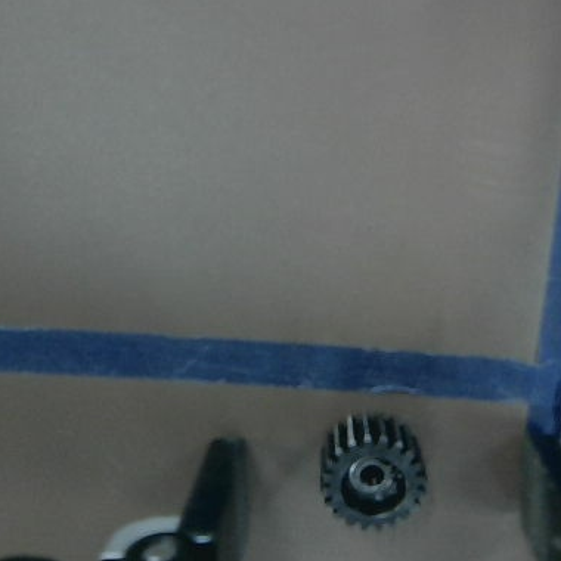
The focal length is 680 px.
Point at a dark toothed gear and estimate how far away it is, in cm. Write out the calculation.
Location: (374, 479)
Endpoints: (373, 415), (373, 524)
Apparent size = 524 − 415 = 109 px
True size ≈ 2.3 cm
Distance = focal length × true size ÷ apparent size = 680 × 2.3 ÷ 109 = 14.3 cm
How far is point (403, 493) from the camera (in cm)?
14.5
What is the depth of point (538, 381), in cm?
14.8
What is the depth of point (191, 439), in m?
0.15
